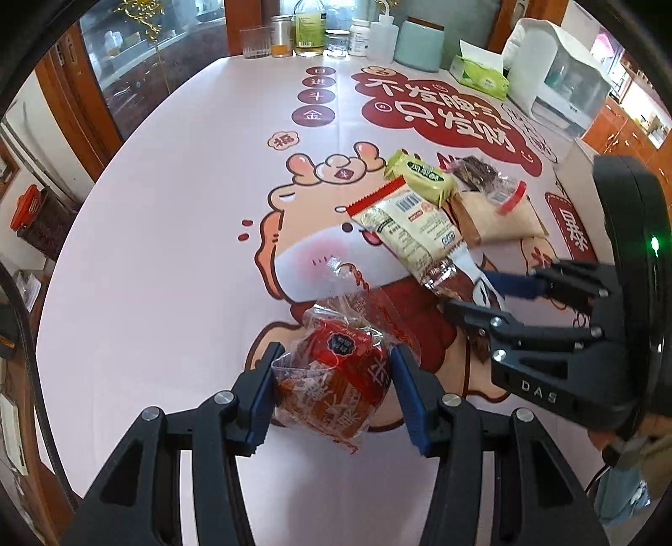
> Tell me how far into the scene the spot at pixel (164,114) sits, measured from the camera. Use centimetres. Just the number.
28.9
> Tell me how far into the scene the spot at pixel (283,121) sits, measured from the camera. Use centimetres. Just the number.
26.6
> Tell me how far into the scene the spot at pixel (515,466) sits, measured from the camera. Use centimetres. Just the number.
4.4
